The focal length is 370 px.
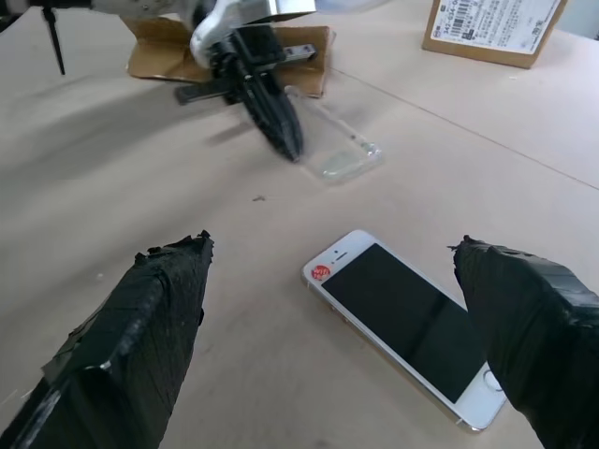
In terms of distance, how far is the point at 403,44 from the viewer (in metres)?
0.480

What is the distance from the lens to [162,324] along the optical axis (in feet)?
0.228

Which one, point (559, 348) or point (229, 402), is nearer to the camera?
point (559, 348)

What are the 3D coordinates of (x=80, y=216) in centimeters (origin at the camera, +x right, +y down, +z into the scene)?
(-14.4, -0.5, 24.7)

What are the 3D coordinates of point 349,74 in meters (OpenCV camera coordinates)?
(0.059, -0.166, 0.410)

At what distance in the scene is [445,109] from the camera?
36.3 centimetres

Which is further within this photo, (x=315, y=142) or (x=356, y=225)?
(x=315, y=142)

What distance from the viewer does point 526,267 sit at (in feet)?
0.236

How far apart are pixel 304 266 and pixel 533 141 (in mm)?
251

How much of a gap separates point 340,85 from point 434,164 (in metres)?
0.146

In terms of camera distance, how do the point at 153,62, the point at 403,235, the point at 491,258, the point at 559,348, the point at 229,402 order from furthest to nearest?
the point at 153,62 > the point at 403,235 > the point at 229,402 > the point at 491,258 > the point at 559,348

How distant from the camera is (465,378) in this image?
180 mm

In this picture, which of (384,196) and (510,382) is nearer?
(510,382)

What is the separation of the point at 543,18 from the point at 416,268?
373 mm

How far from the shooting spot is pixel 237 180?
0.914 ft

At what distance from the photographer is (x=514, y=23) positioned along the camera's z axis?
41.9cm

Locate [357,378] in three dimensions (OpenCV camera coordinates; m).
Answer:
(0.030, 0.076, 0.182)

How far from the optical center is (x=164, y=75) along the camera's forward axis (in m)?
0.377

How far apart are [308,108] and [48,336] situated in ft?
0.893

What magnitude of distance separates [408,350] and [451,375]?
0.89 inches

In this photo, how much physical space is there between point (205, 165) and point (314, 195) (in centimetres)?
9.0

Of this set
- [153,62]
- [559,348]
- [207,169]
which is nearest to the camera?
[559,348]

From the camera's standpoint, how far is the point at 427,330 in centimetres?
19.6
